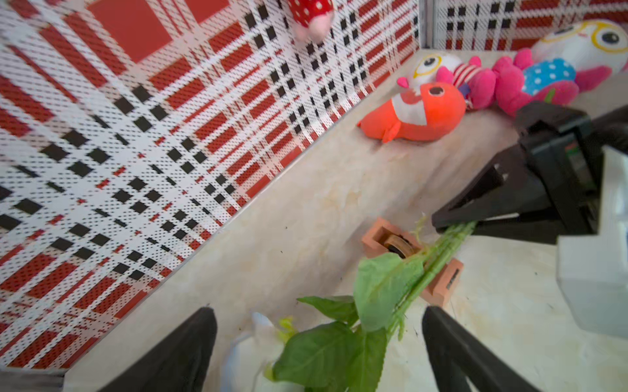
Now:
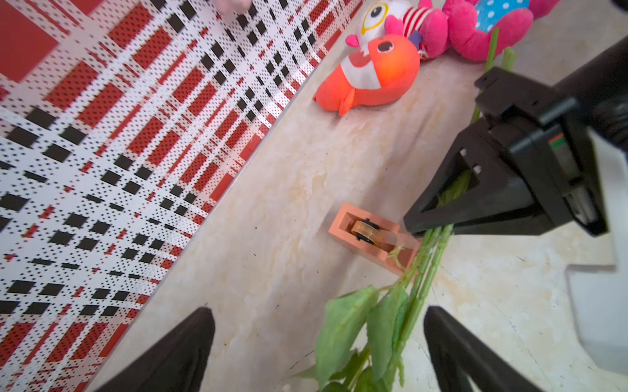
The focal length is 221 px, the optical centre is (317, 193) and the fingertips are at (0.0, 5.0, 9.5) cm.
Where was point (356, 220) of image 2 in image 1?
[390, 234]
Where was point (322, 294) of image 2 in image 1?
[342, 300]
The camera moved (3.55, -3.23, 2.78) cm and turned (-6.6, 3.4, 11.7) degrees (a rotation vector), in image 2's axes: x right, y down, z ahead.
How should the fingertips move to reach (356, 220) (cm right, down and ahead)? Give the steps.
Same point in image 1: (390, 234)
Lens distortion: small
Corrected for the turn = (390, 234) rotated by (6.6, -3.4, -11.7) degrees = (379, 194)
Disparity in y = 194 − 220 = -26 px
Pixels from centre = 194 − 193 = 1 px
Depth = (focal length × move down − pixels from centre × move ahead) / disparity = (221 × (-3.23) − 1 × 2.78) / (-26) = (-713.83 − 2.78) / (-26) = -716.61 / (-26) = 27.6 cm
Right of the camera ≈ 4.8 cm
Down from the camera ≈ 3.1 cm
From the fingertips = (right, down, depth) − fingertips = (4.8, 3.1, 27.6) − (0.0, 5.0, 9.5) = (4.8, -1.9, 18.1) cm
Between the fingers? no
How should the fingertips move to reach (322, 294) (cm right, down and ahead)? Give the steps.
Same point in image 1: (342, 300)
Lens distortion: small
Corrected for the turn = (342, 300) rotated by (6.6, -3.4, -11.7) degrees = (346, 264)
Disparity in y = 264 − 294 = -30 px
Pixels from centre = 264 − 193 = 71 px
Depth = (focal length × move down − pixels from centre × move ahead) / disparity = (221 × (-3.23) − 71 × 2.78) / (-30) = (-713.83 − 197.38) / (-30) = -911.21 / (-30) = 30.4 cm
Right of the camera ≈ 0.7 cm
Down from the camera ≈ 13.0 cm
From the fingertips = (right, down, depth) − fingertips = (0.7, 13.0, 30.4) − (0.0, 5.0, 9.5) = (0.7, 8.0, 20.9) cm
Between the fingers? no
